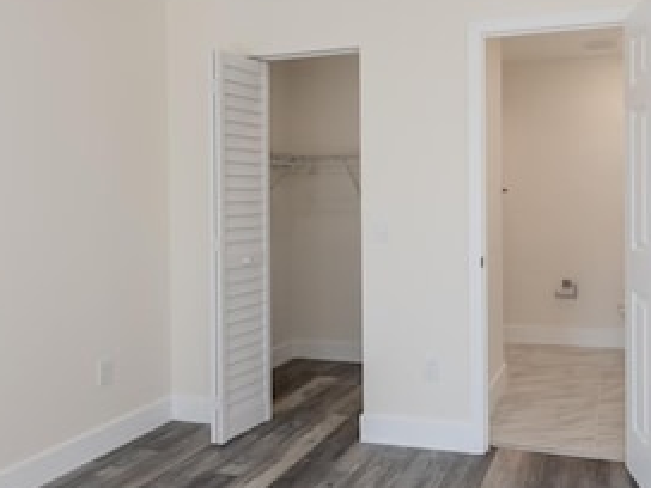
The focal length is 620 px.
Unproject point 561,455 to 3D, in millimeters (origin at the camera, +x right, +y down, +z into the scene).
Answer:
(1180, 1040, 2984)

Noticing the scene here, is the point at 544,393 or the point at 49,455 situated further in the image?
the point at 544,393

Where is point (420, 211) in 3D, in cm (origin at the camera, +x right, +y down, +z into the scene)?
(51, -17, 317)

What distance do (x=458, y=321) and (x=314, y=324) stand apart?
2139mm

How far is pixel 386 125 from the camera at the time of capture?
3215mm

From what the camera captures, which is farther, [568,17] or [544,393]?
[544,393]

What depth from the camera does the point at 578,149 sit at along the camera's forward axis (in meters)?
4.93

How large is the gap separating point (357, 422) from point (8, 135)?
88.4 inches

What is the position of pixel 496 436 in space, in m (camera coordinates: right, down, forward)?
(0.94, 1.02, 3.28)

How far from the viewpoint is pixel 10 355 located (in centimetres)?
301

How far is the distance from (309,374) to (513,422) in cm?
168

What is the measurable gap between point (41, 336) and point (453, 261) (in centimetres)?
195

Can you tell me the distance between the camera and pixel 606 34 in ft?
12.9

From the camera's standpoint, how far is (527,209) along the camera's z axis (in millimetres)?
5179

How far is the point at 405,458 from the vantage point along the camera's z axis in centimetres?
312

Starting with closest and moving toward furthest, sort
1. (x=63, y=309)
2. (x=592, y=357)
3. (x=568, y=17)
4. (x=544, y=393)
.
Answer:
(x=568, y=17), (x=63, y=309), (x=544, y=393), (x=592, y=357)

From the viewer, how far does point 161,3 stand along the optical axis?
3741mm

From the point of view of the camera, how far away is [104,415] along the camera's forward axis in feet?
11.4

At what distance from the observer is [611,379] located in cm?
411

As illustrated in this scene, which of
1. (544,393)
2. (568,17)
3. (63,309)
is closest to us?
(568,17)

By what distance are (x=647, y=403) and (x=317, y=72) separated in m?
3.46

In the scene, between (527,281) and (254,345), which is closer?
(254,345)

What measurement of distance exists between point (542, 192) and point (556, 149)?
1.27ft
